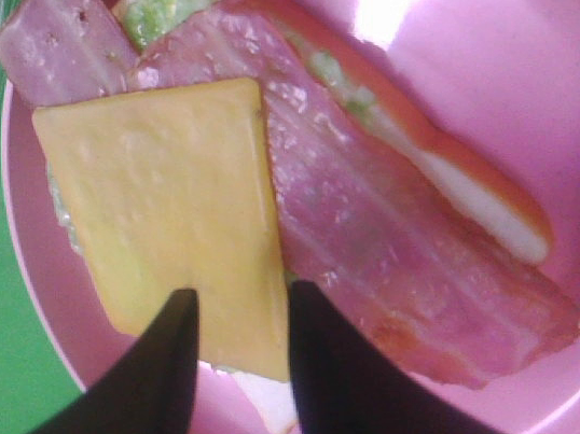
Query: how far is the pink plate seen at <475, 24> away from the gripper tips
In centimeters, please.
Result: 9.4 cm
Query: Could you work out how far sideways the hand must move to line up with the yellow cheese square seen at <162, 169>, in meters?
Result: left: 0.020 m
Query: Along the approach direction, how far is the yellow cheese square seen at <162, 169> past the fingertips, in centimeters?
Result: 4.5 cm
